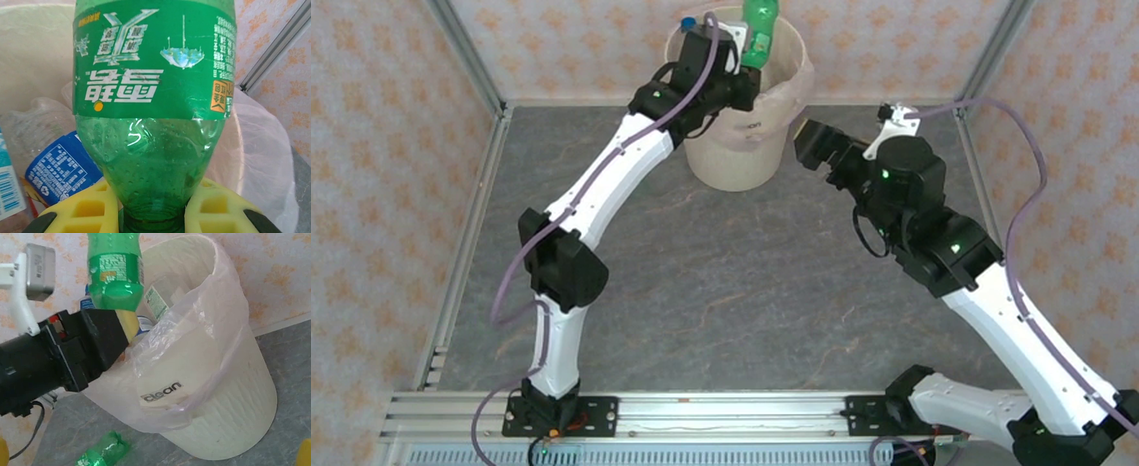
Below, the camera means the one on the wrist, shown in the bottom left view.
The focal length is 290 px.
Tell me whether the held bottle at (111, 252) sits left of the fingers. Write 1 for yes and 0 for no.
1
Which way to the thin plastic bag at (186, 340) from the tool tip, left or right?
From what I can see, right.
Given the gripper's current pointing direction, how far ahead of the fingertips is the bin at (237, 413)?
Around 25.7 cm forward.
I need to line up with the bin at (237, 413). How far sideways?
Maybe 12.2 cm right.
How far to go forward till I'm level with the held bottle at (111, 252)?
23.3 cm.
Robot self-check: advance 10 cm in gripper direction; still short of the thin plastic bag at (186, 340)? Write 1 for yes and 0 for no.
1
